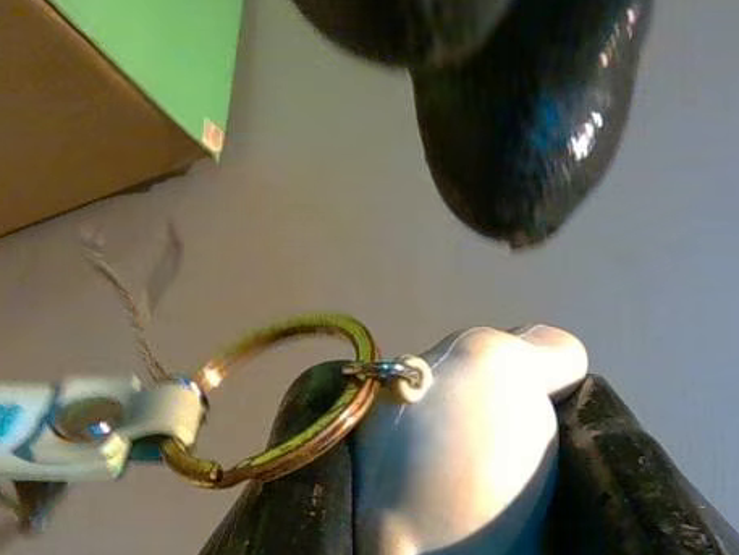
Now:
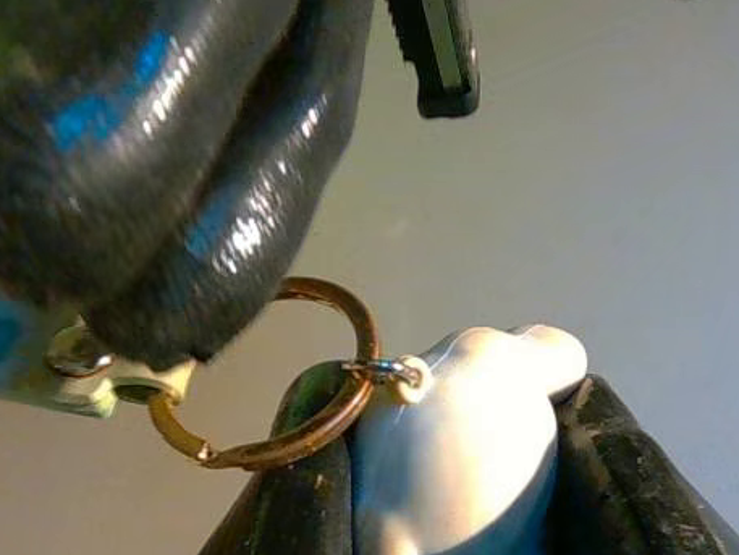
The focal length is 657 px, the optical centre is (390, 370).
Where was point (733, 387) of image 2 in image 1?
out of view
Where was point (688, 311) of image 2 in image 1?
out of view
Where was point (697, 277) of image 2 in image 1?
out of view
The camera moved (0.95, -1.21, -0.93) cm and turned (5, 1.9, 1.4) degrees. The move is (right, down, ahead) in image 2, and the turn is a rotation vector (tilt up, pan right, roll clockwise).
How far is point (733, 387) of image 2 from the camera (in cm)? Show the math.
Match in image 1: out of view, so can't triangulate
Depth ≈ 41.4 cm
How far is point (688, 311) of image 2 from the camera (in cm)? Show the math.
Match in image 1: out of view, so can't triangulate
Depth ≈ 44.5 cm
